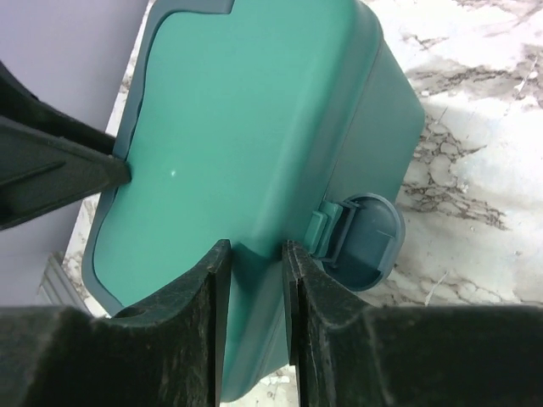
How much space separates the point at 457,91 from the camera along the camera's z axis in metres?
0.24

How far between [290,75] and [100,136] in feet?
0.53

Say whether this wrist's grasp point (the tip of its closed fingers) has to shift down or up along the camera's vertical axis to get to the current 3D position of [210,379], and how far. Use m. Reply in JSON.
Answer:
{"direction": "down", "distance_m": 0.028}

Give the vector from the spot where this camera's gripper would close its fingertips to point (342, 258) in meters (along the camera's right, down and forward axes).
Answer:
(0.041, 0.008, 0.015)

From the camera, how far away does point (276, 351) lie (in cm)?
17.7

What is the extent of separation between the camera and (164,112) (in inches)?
7.57

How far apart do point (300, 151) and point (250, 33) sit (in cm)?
6.6

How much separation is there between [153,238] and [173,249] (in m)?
0.02

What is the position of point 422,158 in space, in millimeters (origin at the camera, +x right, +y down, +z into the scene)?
(113, -35, 252)

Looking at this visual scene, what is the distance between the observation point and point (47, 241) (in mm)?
602

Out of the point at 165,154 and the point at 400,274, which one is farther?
the point at 400,274

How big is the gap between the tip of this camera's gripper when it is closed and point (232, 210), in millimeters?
20

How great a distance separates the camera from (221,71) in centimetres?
16.6

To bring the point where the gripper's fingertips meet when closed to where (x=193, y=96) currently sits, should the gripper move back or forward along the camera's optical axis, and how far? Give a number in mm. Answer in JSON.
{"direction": "forward", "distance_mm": 28}

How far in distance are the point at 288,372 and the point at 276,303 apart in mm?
184

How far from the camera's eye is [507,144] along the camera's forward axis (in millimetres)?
221

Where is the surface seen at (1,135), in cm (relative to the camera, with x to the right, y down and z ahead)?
(-14.5, -3.7, 17.6)

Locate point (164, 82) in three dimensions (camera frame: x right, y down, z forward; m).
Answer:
(-0.064, -0.072, 0.195)

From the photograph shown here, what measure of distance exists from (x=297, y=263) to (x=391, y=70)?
119mm

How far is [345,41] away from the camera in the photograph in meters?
0.13

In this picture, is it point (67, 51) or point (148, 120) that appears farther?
point (67, 51)

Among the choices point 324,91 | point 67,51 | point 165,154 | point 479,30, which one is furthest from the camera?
point 67,51

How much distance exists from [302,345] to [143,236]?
5.76 inches

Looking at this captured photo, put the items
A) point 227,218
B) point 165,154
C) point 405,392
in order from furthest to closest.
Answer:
point 165,154
point 227,218
point 405,392

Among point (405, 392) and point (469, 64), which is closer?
point (405, 392)

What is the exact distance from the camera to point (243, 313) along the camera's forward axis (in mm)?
145

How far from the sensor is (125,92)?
520 millimetres
